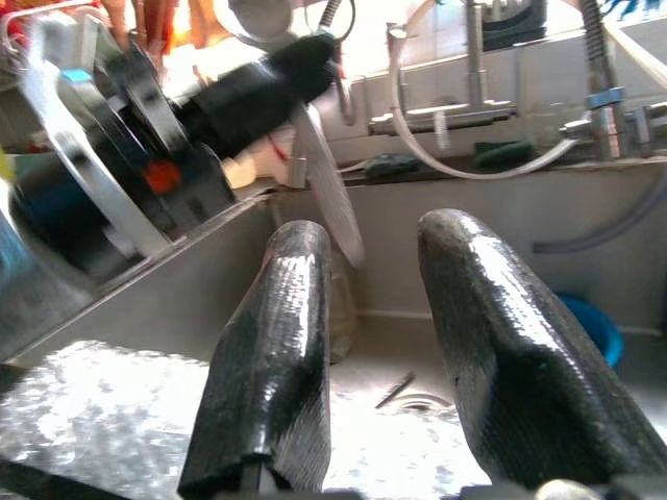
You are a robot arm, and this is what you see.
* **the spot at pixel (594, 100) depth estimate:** 30.3 cm
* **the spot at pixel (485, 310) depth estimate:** 6.3 cm
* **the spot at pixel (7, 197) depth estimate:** 14.7 cm
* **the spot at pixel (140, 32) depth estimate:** 61.5 cm
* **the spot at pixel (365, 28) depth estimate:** 57.8 cm
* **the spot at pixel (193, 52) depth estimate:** 64.1 cm
